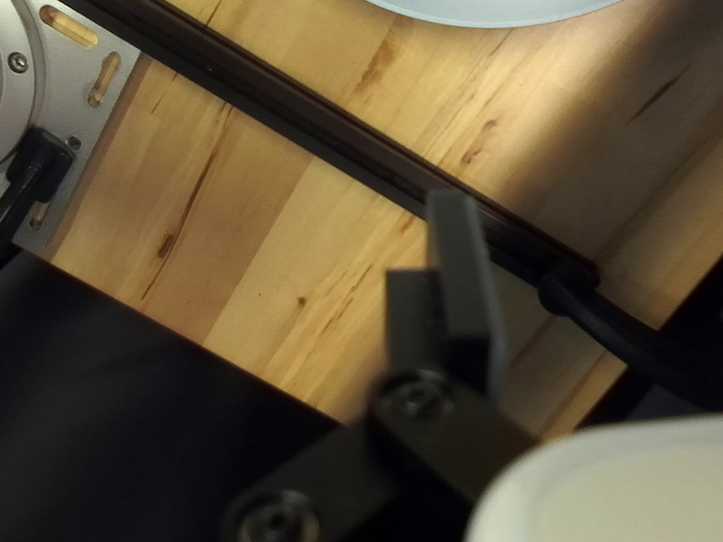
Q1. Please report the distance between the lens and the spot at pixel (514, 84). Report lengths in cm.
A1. 39.8 centimetres.

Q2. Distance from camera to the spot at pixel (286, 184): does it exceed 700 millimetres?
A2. Nope.

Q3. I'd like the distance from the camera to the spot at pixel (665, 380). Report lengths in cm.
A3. 38.2 centimetres.

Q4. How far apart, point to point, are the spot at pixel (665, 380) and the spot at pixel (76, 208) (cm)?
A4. 29.3 centimetres.

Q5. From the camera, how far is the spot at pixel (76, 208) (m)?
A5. 0.448 metres.

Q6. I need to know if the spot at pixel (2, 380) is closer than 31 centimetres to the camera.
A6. Nope.

